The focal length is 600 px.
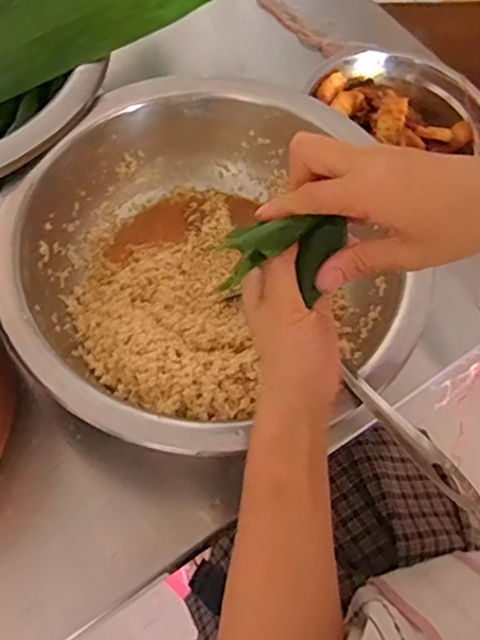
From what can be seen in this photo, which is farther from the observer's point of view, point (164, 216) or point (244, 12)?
point (244, 12)

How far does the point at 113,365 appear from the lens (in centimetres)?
45.0

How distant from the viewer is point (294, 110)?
51.3cm

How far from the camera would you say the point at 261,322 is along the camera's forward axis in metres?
0.338

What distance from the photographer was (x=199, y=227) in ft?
1.776

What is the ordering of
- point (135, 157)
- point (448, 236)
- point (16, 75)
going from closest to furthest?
1. point (448, 236)
2. point (16, 75)
3. point (135, 157)

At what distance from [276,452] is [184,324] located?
0.148 metres

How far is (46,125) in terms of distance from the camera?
468mm

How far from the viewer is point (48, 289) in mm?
465

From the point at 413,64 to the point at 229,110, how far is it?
21.8 centimetres

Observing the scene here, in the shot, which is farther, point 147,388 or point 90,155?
point 90,155

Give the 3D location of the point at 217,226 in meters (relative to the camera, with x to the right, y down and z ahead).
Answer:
(-0.021, -0.087, 0.543)

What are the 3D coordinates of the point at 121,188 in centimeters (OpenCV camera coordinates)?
(-11.0, -12.3, 54.1)

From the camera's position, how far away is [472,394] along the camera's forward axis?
116.5 centimetres

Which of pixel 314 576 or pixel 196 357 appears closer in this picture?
pixel 314 576

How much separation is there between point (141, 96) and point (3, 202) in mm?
155

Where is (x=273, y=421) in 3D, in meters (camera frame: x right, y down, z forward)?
(0.019, 0.055, 0.341)

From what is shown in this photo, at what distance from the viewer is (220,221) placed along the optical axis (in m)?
0.545

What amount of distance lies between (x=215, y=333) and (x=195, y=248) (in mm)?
110

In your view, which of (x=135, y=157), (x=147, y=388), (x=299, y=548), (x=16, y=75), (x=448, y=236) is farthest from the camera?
(x=135, y=157)

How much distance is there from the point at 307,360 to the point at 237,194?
28.3 cm

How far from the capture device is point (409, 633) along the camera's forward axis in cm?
30.7

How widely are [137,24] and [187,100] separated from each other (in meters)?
0.078
